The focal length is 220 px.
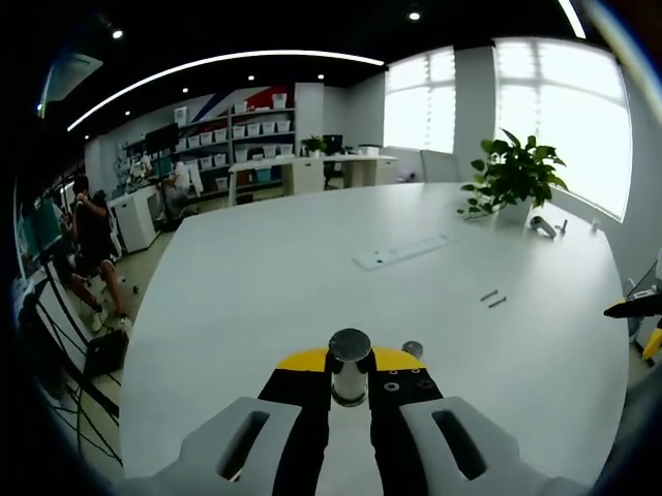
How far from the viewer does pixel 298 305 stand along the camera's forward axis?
0.315m

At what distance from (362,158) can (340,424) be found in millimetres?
3197

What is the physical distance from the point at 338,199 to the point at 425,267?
49.3cm

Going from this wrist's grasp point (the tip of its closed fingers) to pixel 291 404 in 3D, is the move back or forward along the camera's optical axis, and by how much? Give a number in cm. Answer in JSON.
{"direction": "back", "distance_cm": 5.6}

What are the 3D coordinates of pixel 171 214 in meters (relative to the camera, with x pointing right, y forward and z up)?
(-2.787, 2.629, 0.614)

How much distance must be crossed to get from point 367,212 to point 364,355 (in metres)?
0.622

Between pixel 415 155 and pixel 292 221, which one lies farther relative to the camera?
pixel 415 155

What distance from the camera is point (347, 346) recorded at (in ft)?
0.322

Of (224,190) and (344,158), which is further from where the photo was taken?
(224,190)

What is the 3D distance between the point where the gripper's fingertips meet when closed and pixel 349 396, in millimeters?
31

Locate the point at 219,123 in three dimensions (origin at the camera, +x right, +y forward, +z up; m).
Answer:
(-2.748, 3.563, 2.816)

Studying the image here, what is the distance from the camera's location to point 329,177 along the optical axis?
12.730ft

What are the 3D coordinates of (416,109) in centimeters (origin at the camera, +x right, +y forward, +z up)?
(117.0, 295.8, 240.8)

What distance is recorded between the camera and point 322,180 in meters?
2.694

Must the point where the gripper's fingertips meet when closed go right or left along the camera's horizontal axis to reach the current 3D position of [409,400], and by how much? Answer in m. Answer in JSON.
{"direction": "right", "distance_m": 0.018}

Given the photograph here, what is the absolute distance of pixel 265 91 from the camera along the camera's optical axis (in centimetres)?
385.1

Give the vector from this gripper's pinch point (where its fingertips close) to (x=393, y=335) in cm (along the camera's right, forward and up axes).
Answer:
(5.8, 15.1, -4.8)

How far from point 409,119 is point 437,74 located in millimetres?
1008

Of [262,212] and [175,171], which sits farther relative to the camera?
[175,171]

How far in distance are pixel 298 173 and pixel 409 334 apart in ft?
8.606

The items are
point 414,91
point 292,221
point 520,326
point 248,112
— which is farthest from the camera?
point 248,112

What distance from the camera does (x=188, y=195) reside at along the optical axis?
9.798ft

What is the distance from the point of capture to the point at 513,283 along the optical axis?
0.348 meters

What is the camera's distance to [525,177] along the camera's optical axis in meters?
0.554

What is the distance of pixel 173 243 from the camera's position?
49.7cm

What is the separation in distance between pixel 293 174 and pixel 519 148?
2441 millimetres

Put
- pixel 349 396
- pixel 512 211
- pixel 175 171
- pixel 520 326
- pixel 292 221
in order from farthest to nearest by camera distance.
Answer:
pixel 175 171, pixel 512 211, pixel 292 221, pixel 520 326, pixel 349 396
